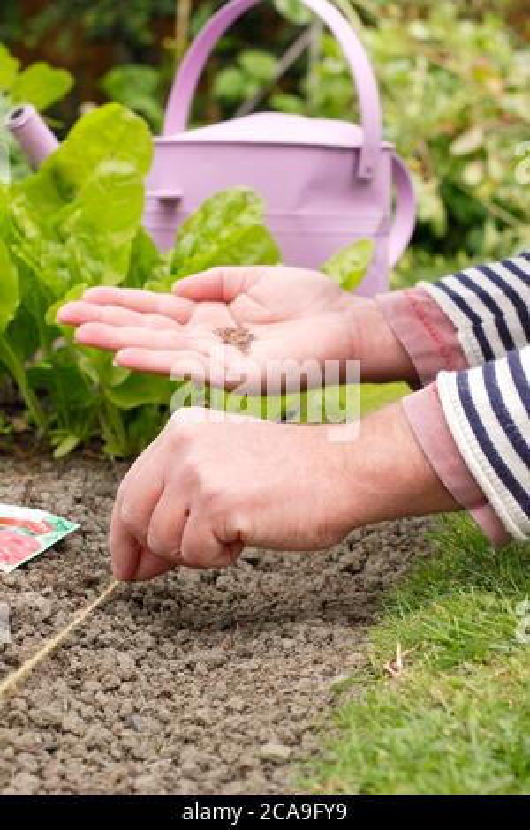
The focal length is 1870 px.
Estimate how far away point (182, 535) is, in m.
1.003
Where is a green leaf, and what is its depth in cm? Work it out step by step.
Location: (105, 225)
Opposite edges: (89, 281), (121, 161)
Size in pixels = sqrt((121 - 89)**2 + (281 - 161)**2) = 124 px
Real size ~ 8.4 cm
Distance = focal length * real size / size in pixels = 1870 * 8.4 / 124 = 126.7 cm
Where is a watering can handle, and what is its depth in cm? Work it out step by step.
Location: (401, 211)
Opposite edges: (393, 267), (401, 159)
Size in pixels = sqrt((401 - 393)**2 + (267 - 159)**2) = 108 px
Real size ~ 9.2 cm
Distance = focal length * real size / size in pixels = 1870 * 9.2 / 108 = 159.3 cm
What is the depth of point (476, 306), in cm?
121.1
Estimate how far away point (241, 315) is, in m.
1.229
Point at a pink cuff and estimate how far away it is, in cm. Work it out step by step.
Location: (451, 460)
Opposite edges: (414, 394), (499, 544)
Size in pixels = sqrt((499 - 414)**2 + (544 - 394)**2) = 172 px
Real size ~ 9.2 cm
Distance = focal length * real size / size in pixels = 1870 * 9.2 / 172 = 100.0 cm
